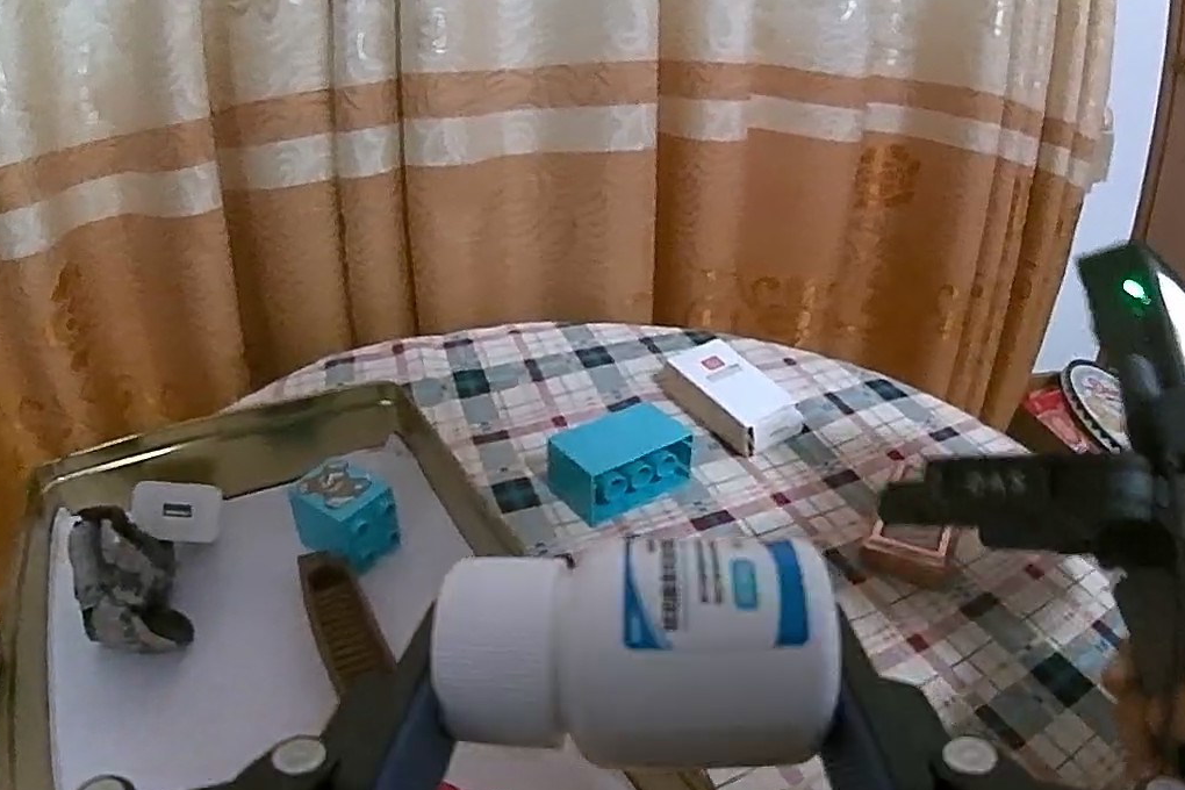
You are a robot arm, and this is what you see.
To drag the tray at <257, 449> toward the middle of the image, which side of it do you hold, left or right?
Answer: right
If the image is split into two equal columns numbered 0 and 1 from the left, which holds the tray at <257, 449>, column 0 or column 1?
Answer: column 0
Would the small blue cube at <340, 507> survive a crop that discards the right half of the image?
Answer: yes
Is it false that the small blue cube at <340, 507> sits left of the photo's centre?
Answer: no
